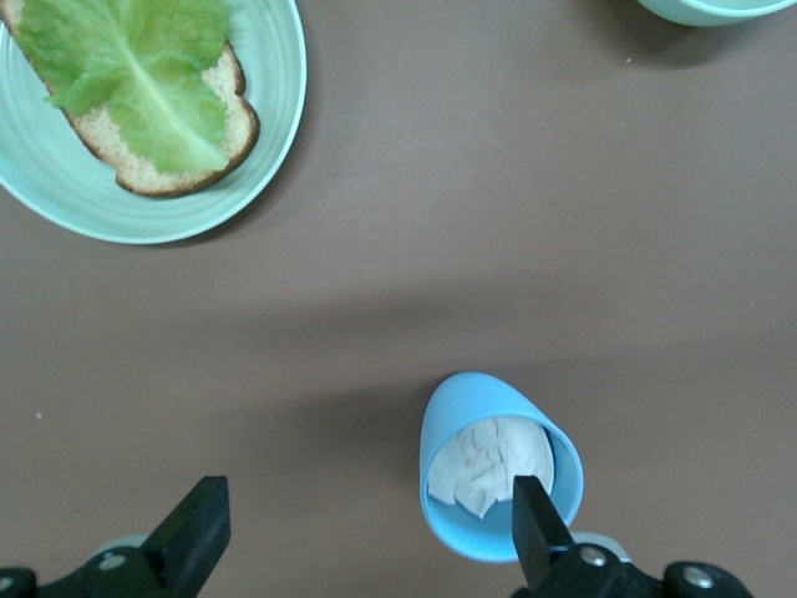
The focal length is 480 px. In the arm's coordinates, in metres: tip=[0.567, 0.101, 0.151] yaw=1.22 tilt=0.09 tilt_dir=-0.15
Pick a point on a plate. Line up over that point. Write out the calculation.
Plate: at (51, 173)
Where the gripper would land: (382, 354)
Gap right in the image ≈ -0.193 m
Gap up in the image ≈ 0.121 m
Image right, in the arm's axes = (cos(yaw), sin(yaw)) = (cos(1.22), sin(1.22)) = (0.344, 0.939)
Image up, in the arm's axes = (-sin(yaw), cos(yaw)) = (-0.939, 0.344)
Move = gap right * image right + gap up * image up = -0.193 * (0.344, 0.939) + 0.121 * (-0.939, 0.344) = (-0.180, -0.140) m
Goal = tip + move = (0.567, 0.101) + (-0.180, -0.140) = (0.387, -0.039) m
Distance to move = sqrt((-0.180)^2 + (-0.140)^2) = 0.228 m
Lined up before moving (within 0.02 m)? 0.228 >= 0.02, so no
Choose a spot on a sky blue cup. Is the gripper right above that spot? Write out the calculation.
Sky blue cup: at (468, 398)
Where the gripper would land: (382, 354)
Gap right in the image ≈ 0.049 m
Gap up in the image ≈ -0.010 m
Image right, in the arm's axes = (cos(yaw), sin(yaw)) = (cos(1.22), sin(1.22)) = (0.344, 0.939)
Image up, in the arm's axes = (-sin(yaw), cos(yaw)) = (-0.939, 0.344)
Move = gap right * image right + gap up * image up = 0.049 * (0.344, 0.939) + (-0.010) * (-0.939, 0.344) = (0.026, 0.043) m
Goal = tip + move = (0.567, 0.101) + (0.026, 0.043) = (0.593, 0.144) m
Distance to move = sqrt(0.026^2 + 0.043^2) = 0.050 m
Lined up (within 0.02 m)? 0.050 >= 0.02, so no
